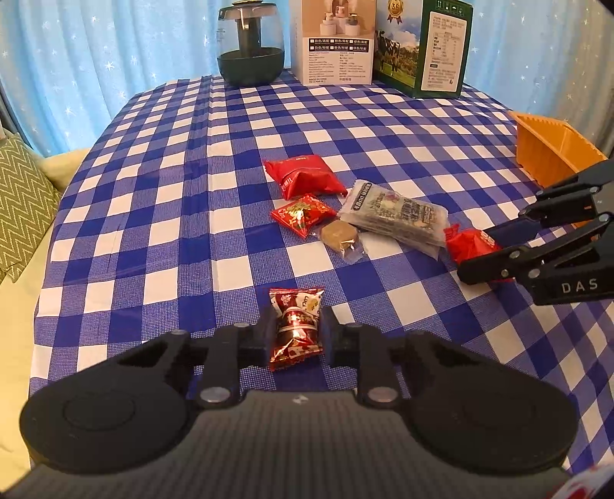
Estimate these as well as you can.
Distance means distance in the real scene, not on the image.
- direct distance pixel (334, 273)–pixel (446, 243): 8.2 centimeters.
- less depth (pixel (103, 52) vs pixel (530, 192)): Pixel (530, 192).
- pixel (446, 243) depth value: 18.1 centimeters.
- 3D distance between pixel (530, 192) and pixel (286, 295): 32.4 centimeters.
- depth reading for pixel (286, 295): 15.9 centimeters.
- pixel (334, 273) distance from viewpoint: 19.7 centimeters.
